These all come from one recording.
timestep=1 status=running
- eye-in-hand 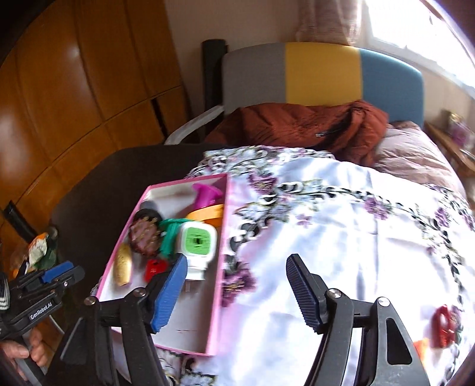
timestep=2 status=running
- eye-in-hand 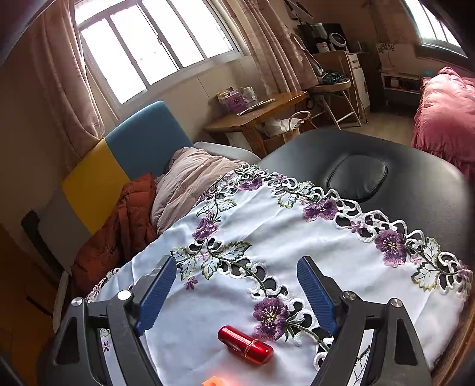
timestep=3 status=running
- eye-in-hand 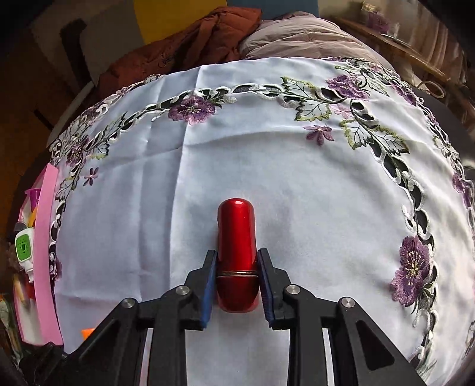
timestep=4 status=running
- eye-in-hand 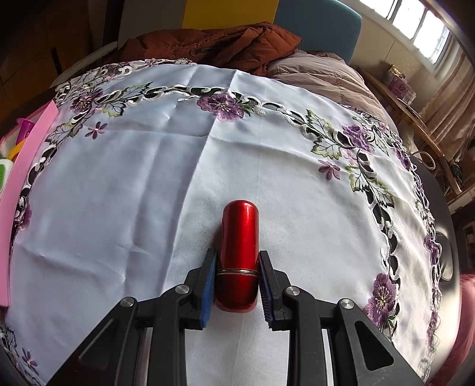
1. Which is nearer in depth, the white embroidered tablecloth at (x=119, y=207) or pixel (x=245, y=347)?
pixel (x=245, y=347)
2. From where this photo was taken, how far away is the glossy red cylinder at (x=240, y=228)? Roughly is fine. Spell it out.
eleven centimetres
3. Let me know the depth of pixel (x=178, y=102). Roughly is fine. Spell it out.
nineteen centimetres
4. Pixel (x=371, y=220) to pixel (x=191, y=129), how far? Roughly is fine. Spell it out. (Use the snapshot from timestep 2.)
one hundred nineteen centimetres
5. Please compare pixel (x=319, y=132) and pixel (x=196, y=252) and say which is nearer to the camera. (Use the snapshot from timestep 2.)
pixel (x=196, y=252)
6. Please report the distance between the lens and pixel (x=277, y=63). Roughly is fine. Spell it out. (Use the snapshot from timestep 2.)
one hundred four centimetres
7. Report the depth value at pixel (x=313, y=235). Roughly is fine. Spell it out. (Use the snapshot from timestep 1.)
twenty-five centimetres
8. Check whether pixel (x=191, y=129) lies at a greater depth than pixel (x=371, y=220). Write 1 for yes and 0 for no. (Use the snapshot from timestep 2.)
1
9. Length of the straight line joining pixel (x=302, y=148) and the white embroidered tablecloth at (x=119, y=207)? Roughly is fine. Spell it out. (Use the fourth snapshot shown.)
nineteen centimetres
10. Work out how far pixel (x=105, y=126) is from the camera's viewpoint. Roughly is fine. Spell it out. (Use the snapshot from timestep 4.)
fifteen centimetres
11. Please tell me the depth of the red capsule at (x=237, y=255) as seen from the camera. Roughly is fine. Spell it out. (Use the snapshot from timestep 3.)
ten centimetres
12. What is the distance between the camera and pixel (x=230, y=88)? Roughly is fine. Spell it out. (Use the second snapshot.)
one hundred seventeen centimetres
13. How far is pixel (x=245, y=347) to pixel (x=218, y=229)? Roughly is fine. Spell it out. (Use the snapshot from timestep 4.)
nine centimetres
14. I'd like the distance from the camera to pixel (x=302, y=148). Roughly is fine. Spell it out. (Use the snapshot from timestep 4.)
eighteen centimetres
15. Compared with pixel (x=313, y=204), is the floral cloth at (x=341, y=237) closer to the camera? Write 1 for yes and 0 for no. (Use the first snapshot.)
1
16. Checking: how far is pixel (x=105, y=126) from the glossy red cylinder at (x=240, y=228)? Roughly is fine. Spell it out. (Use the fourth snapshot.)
nineteen centimetres
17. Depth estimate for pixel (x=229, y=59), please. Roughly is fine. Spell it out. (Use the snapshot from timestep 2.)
one hundred nine centimetres
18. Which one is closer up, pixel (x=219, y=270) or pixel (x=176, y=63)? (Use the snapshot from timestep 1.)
pixel (x=219, y=270)
